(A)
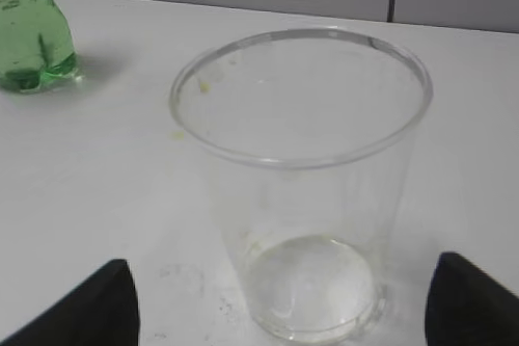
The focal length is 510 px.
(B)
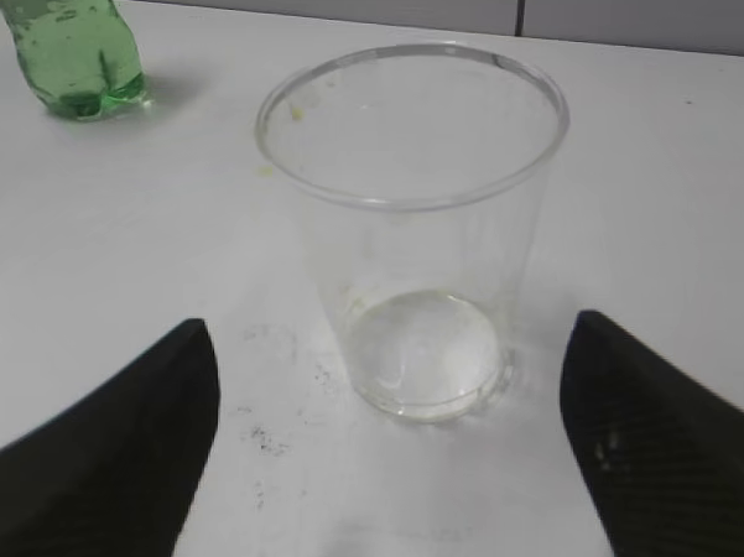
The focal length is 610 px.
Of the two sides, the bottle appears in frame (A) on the left.
